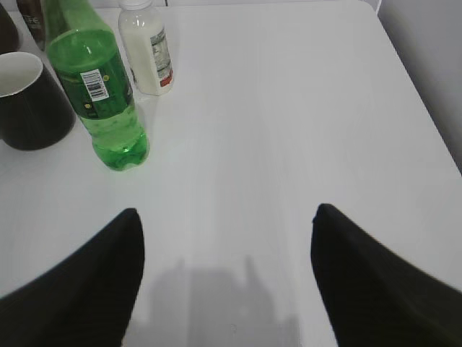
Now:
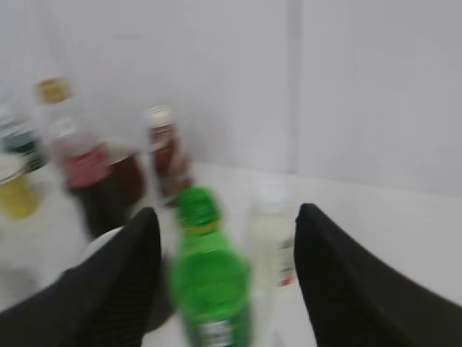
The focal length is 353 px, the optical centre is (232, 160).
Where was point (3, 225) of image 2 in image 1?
out of view
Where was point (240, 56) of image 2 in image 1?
out of view
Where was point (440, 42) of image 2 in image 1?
out of view
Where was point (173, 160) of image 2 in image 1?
out of view
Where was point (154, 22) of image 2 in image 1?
out of view
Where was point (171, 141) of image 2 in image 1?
out of view
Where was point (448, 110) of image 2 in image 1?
out of view
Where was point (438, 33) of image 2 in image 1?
out of view
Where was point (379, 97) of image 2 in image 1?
out of view
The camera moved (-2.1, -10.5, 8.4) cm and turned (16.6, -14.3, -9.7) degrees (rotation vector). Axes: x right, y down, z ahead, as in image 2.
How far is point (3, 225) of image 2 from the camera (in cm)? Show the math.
Match in image 1: out of view, so can't triangulate
Depth ≈ 52.2 cm
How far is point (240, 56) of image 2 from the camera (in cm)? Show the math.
Match in image 1: out of view, so can't triangulate
Depth ≈ 48.7 cm
